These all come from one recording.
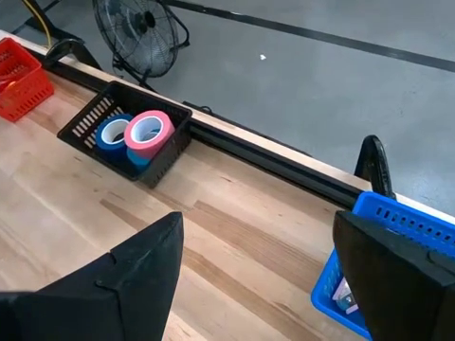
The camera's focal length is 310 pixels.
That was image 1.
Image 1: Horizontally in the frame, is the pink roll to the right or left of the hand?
Left.
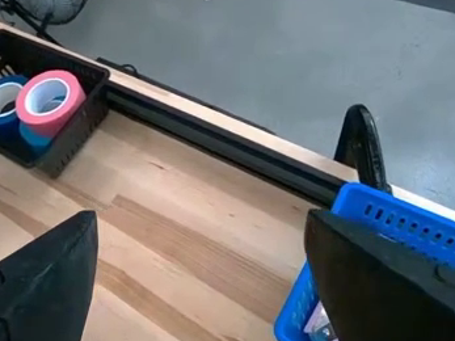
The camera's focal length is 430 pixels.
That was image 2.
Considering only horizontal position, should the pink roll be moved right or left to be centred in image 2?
Right.
